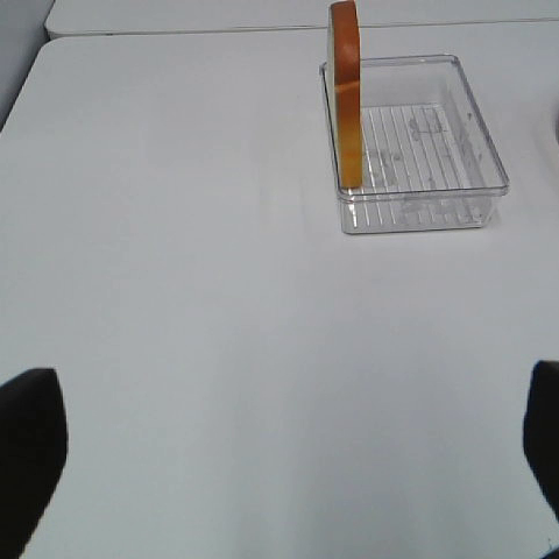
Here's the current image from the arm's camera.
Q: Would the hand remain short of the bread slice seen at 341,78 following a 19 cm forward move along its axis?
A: Yes.
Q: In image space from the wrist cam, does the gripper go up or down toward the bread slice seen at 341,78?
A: The gripper should go up.
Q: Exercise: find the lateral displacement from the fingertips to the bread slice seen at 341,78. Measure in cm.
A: It's 4.1 cm right.
